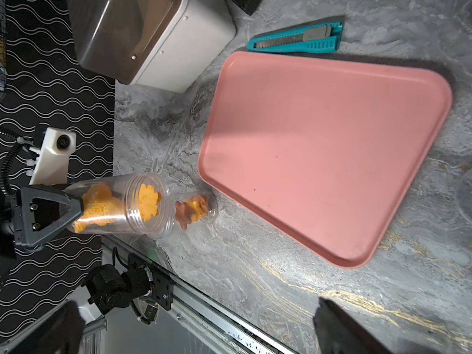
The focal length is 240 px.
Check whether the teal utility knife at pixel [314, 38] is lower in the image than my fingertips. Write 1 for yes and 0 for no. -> 0.
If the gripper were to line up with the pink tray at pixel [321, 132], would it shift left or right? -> Right.
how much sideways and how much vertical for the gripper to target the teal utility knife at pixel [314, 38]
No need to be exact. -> Right by 145mm, up by 102mm.
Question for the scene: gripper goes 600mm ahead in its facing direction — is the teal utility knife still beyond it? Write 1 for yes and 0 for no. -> 0
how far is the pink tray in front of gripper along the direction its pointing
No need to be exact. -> 248mm.
